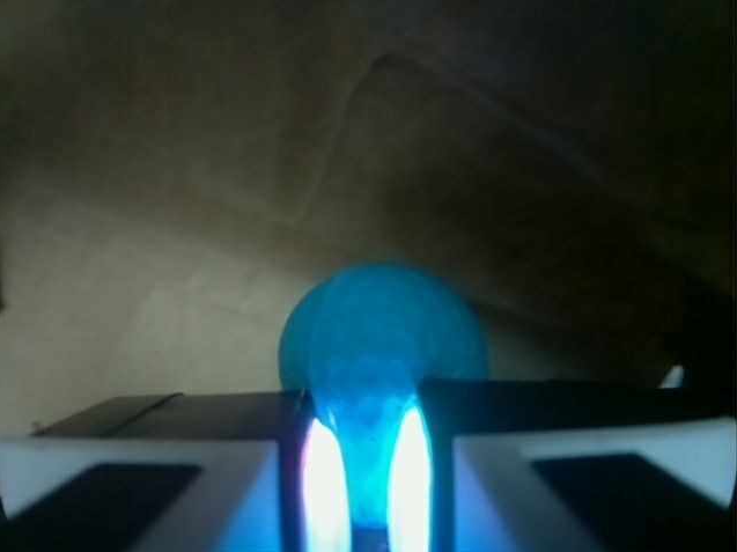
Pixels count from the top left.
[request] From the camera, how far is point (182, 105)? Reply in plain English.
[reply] The estimated depth of point (182, 105) from the camera is 7.2 cm.
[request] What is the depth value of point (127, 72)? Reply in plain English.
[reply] The scene depth at point (127, 72) is 6.9 cm.
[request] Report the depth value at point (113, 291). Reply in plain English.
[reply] The z-distance from the camera to point (113, 291) is 7.6 cm.
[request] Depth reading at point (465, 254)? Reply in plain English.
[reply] The distance between the lens and point (465, 254) is 8.2 cm.
